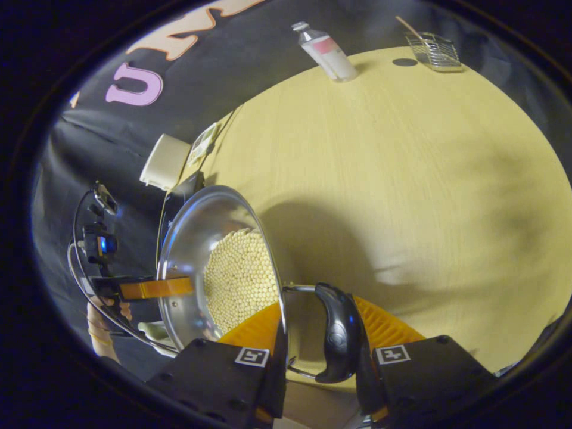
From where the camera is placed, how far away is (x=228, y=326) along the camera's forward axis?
0.703ft

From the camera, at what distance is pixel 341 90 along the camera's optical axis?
11.47 inches

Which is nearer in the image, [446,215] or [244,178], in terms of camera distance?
[446,215]

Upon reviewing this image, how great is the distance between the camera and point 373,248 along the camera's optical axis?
0.186 metres

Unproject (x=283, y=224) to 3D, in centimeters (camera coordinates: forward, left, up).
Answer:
(27.5, 0.3, -1.7)

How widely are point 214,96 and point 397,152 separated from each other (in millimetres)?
630

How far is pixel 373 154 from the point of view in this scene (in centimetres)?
21.7

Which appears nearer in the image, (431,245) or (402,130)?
(431,245)

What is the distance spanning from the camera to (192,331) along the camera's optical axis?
23.1 cm

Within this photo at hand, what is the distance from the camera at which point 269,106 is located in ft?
1.425

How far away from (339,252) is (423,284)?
0.105 metres

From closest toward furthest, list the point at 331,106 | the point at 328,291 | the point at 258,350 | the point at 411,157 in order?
the point at 258,350, the point at 328,291, the point at 411,157, the point at 331,106

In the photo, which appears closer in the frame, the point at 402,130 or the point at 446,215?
the point at 446,215

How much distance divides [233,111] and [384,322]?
2.467 feet

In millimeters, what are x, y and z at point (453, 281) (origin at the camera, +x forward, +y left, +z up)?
(121, -160, -75)

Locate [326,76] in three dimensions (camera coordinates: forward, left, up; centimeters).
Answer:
(34.1, -7.8, 38.2)

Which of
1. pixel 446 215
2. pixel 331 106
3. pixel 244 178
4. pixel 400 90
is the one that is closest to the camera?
pixel 446 215

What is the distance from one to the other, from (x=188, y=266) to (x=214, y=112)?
0.624 m

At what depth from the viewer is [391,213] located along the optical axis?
18.4 cm

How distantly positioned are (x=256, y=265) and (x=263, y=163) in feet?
0.743

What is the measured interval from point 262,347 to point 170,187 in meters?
0.800

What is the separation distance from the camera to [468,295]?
0.104 metres

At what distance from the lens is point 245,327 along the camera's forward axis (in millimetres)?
95
